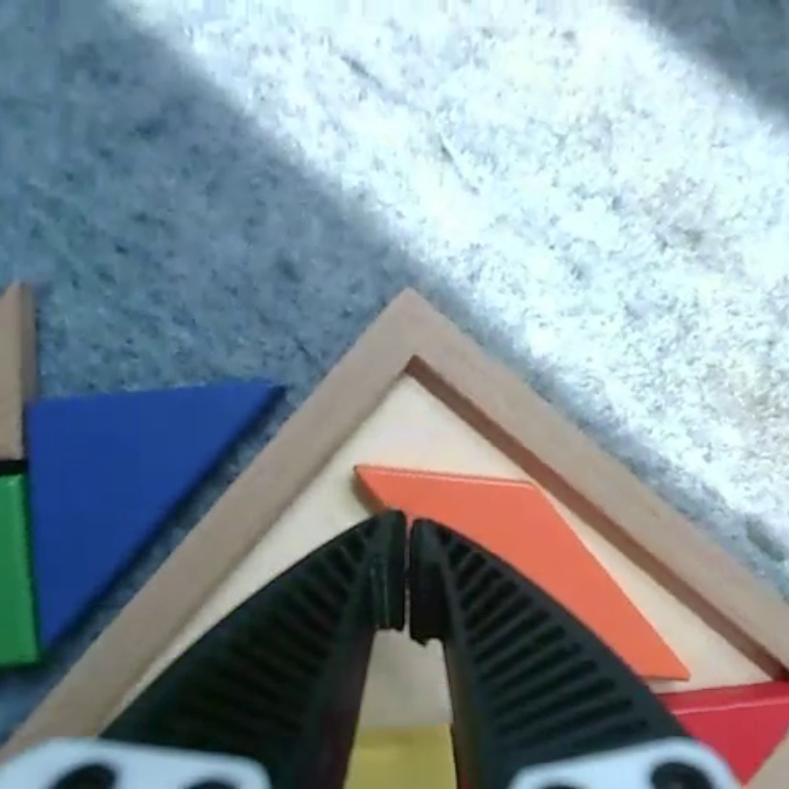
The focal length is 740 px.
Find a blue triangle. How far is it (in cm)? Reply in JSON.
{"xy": [115, 459], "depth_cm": 14.0}
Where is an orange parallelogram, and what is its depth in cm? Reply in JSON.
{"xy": [502, 513], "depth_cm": 14.6}
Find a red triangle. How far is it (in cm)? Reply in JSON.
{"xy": [740, 722], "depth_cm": 14.0}
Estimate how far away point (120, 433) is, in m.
0.141
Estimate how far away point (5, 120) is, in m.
0.151
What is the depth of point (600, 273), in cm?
15.5
